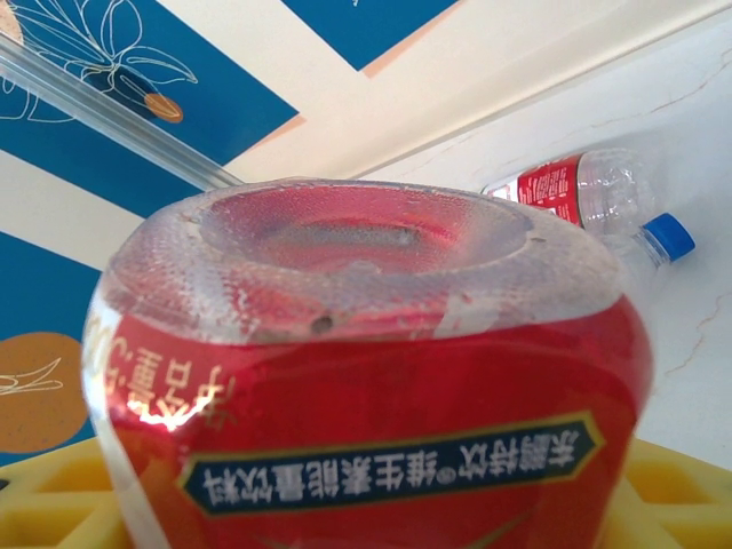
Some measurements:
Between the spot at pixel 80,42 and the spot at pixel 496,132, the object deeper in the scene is the spot at pixel 80,42.
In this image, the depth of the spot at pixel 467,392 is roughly 54 mm.
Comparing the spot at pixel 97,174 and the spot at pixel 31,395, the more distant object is the spot at pixel 97,174.
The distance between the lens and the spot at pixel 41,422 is 604 mm.
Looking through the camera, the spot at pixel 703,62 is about 357 mm away.
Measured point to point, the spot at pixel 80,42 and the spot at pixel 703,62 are 710 mm apart.
